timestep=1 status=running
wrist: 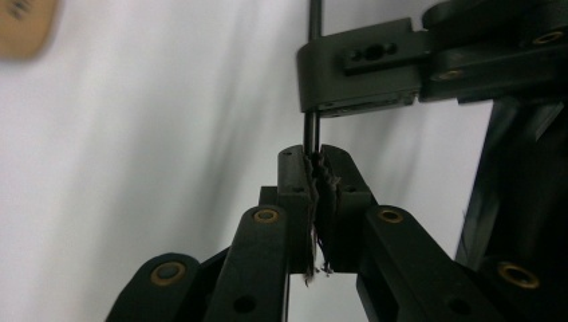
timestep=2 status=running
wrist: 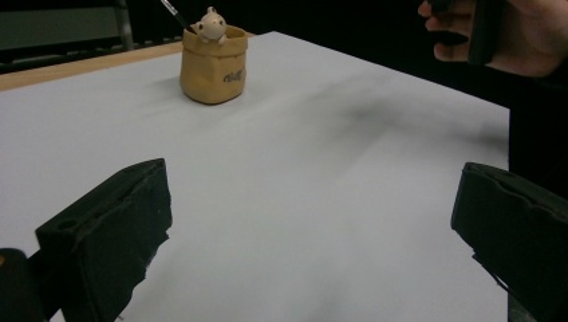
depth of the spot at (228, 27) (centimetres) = 37.5
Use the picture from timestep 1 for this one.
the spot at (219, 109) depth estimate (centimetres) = 21.1
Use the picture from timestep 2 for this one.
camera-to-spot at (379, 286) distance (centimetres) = 19.4
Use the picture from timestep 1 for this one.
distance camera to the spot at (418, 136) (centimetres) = 22.2
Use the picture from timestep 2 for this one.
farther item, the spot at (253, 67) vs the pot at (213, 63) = spot at (253, 67)
